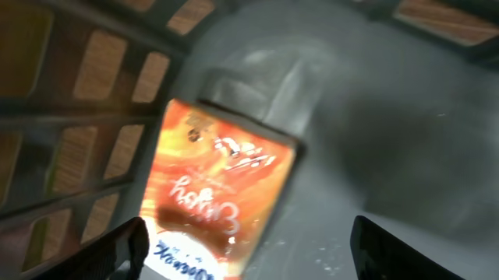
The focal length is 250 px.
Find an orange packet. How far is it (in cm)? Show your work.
Position in the image: (221, 168)
Edges: (148, 180), (264, 226)
Size in the image = √((264 − 148)² + (226 − 180)²) = 125 px
Real size ≈ 5.2 cm
Distance = focal length × real size ÷ size in the image = 250 × 5.2 ÷ 125 = 10.4 cm
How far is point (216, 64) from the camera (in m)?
0.114
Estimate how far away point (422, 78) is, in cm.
9.6
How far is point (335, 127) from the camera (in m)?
0.109
